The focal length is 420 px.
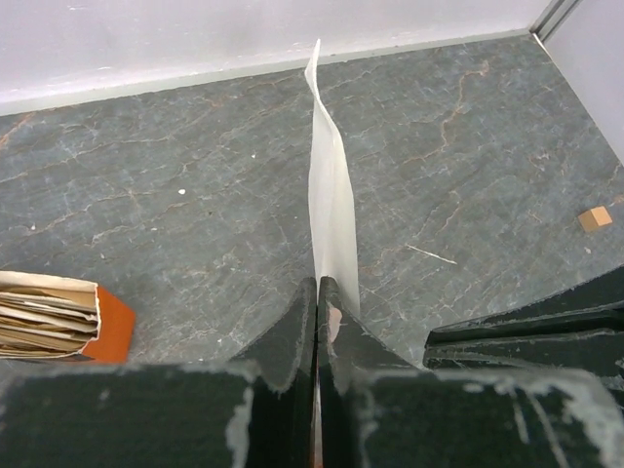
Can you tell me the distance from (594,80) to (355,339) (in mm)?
797

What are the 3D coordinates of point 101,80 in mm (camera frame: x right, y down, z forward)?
(-261, -191, 529)

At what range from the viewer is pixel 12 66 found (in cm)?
48.2

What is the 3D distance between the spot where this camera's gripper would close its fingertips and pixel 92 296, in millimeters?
241

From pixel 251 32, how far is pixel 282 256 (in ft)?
0.979

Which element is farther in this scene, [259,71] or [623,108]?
[623,108]

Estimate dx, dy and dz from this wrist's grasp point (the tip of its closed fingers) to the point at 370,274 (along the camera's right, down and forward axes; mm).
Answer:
(67, 29, 348)

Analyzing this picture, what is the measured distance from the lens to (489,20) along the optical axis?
0.682 meters

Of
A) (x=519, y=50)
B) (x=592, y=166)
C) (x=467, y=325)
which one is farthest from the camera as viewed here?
(x=519, y=50)

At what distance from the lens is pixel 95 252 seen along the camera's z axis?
457 mm

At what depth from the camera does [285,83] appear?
583 millimetres

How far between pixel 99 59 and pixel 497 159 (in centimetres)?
53.8

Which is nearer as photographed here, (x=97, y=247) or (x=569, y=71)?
(x=97, y=247)

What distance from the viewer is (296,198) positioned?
51.9cm

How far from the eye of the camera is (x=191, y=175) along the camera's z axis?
508 millimetres

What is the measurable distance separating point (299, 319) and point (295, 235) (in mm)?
396

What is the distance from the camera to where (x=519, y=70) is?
673mm

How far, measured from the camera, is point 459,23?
664mm

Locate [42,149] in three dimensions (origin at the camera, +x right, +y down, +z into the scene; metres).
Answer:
(-0.310, -0.097, 0.491)

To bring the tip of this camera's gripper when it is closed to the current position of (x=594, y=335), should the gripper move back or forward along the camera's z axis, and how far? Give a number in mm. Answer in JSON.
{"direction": "back", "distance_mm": 29}

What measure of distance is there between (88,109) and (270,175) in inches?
9.29

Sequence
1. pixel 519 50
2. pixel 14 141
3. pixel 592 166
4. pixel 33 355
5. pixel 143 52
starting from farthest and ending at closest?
pixel 519 50
pixel 592 166
pixel 143 52
pixel 14 141
pixel 33 355

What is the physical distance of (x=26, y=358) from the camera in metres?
0.301

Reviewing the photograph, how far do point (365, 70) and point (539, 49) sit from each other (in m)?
0.329

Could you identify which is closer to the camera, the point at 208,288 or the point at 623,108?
the point at 208,288

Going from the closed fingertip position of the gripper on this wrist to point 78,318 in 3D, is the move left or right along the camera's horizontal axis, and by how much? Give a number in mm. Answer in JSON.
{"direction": "left", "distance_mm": 179}

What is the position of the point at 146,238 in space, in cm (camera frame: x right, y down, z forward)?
(-18.3, 0.5, 47.1)
